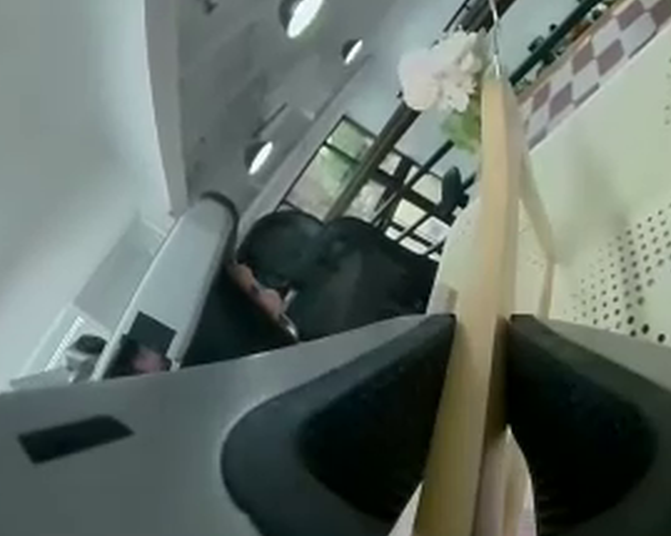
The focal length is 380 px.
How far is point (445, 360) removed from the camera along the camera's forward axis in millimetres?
108

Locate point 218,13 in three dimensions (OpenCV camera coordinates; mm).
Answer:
(-1298, -2269, 3209)

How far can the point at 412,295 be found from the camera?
99.4 centimetres

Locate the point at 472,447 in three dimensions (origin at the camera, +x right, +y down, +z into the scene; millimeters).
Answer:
(33, 50, 100)

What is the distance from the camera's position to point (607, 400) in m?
0.065

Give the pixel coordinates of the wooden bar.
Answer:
(482,248)

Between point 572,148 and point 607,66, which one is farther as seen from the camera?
point 607,66

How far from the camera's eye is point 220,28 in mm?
3408

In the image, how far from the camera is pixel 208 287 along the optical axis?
19.2cm

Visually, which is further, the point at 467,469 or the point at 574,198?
the point at 574,198

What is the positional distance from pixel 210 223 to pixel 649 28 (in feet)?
2.137

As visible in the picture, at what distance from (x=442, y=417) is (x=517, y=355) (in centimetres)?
2.7

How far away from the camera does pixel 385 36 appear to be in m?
5.321

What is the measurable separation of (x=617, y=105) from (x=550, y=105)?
18.67 inches

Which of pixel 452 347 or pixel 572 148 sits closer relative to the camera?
pixel 452 347

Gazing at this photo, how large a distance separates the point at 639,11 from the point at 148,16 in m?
1.855

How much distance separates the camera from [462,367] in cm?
10.7

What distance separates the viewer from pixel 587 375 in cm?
7.0
